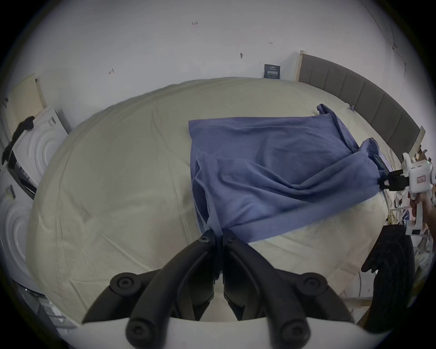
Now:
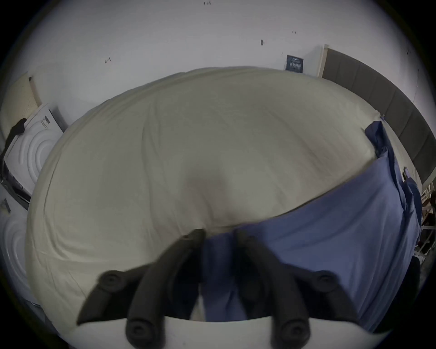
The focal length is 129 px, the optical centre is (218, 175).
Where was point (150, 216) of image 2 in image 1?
[159, 160]
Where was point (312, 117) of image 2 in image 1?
[264, 111]
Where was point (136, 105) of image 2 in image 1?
[142, 110]
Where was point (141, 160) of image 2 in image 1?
[153, 138]
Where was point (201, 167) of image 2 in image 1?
[187, 139]
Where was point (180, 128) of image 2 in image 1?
[175, 122]
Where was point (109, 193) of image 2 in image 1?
[131, 156]
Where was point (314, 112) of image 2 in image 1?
[268, 108]
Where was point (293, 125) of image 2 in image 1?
[246, 117]
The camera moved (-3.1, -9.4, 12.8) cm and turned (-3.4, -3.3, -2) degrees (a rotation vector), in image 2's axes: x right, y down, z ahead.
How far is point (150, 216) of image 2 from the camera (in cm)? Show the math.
Match in image 1: (159, 160)
Lens distortion: too large to triangulate
Estimated depth ≈ 12.4 cm
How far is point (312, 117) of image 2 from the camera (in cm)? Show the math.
Match in image 1: (264, 111)
Lens distortion: too large to triangulate
Estimated depth ≈ 22.1 cm
